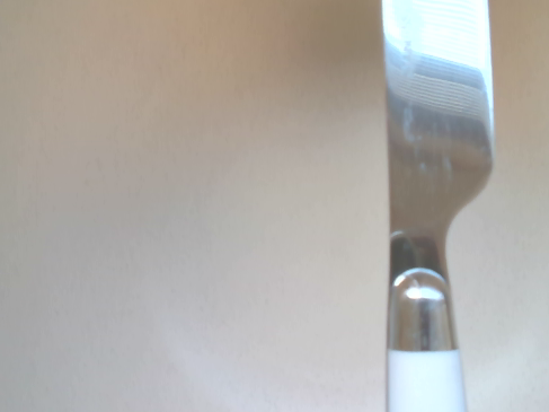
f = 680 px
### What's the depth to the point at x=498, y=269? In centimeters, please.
Around 20.9 centimeters.

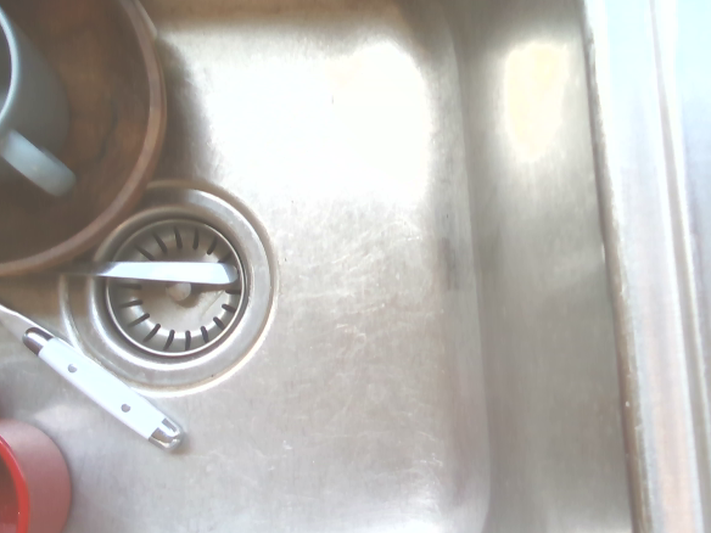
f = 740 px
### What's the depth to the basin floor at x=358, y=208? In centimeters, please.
Around 37.1 centimeters.

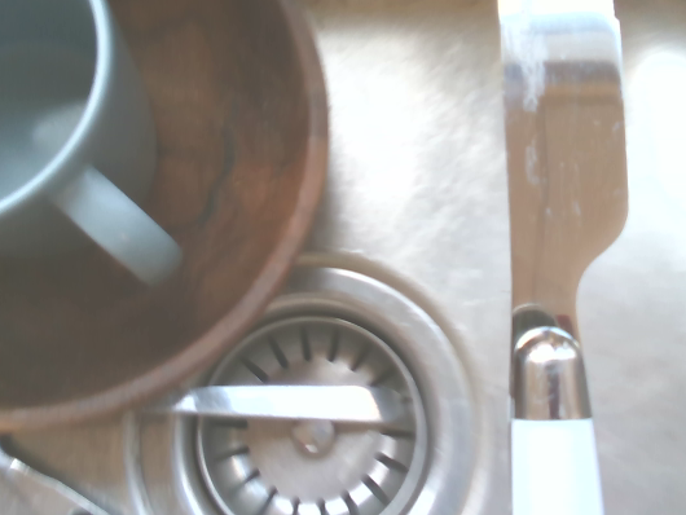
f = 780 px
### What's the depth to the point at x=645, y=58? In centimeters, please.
Around 29.1 centimeters.

